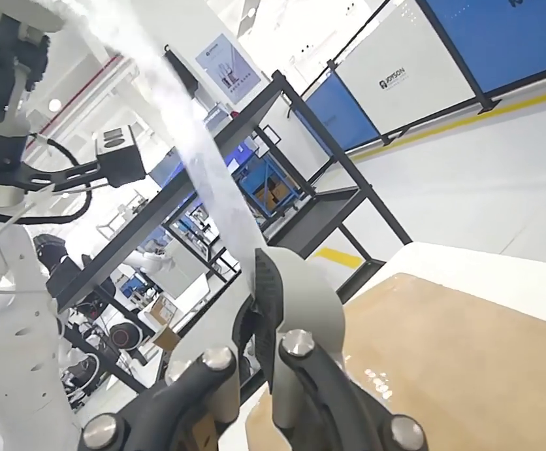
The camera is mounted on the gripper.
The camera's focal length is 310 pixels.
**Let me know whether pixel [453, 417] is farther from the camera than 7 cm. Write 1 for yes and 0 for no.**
1

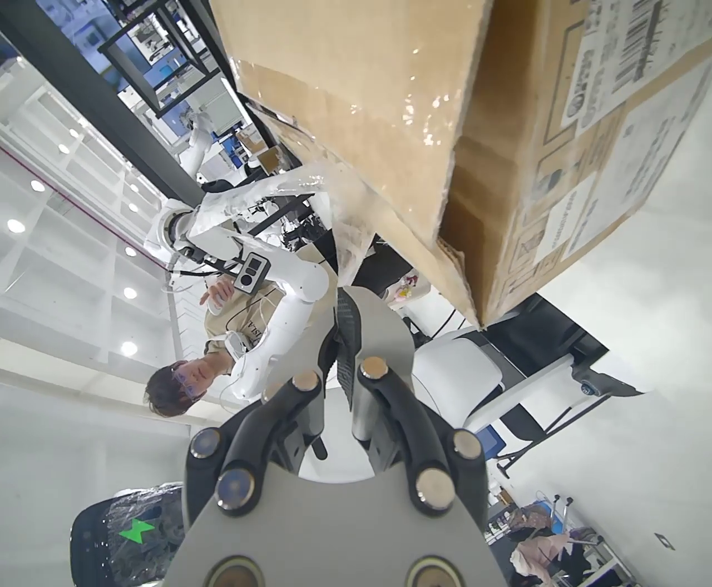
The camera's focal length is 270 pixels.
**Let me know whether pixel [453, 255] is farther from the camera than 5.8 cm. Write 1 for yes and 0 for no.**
1

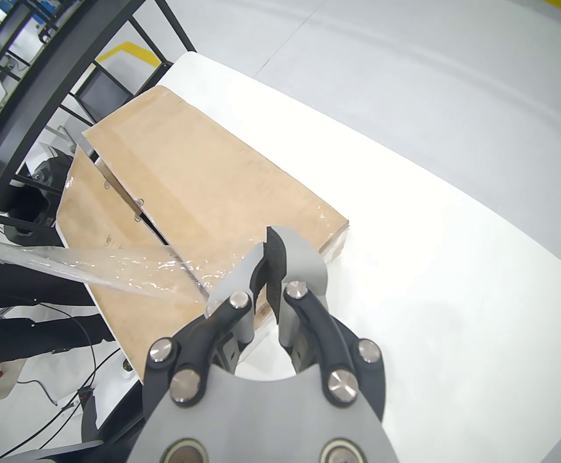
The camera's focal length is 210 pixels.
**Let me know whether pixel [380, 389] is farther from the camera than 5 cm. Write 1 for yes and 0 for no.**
1

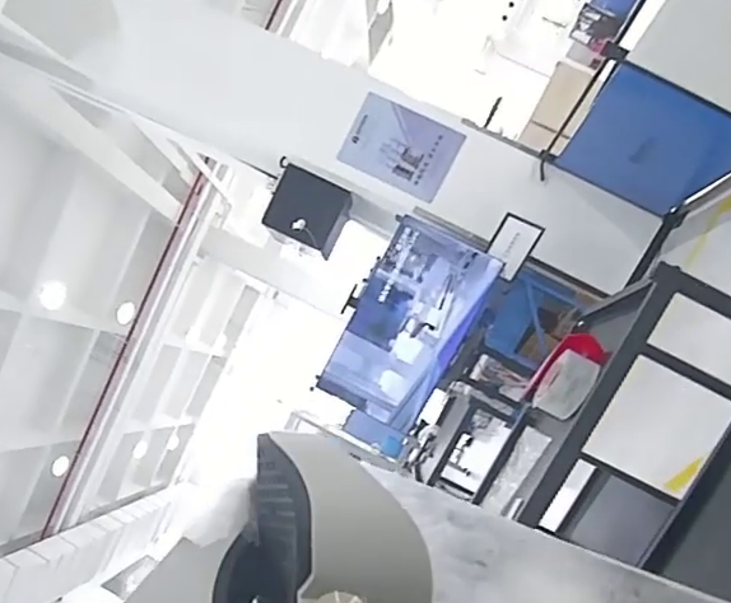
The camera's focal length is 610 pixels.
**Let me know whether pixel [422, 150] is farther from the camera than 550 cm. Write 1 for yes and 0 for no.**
0

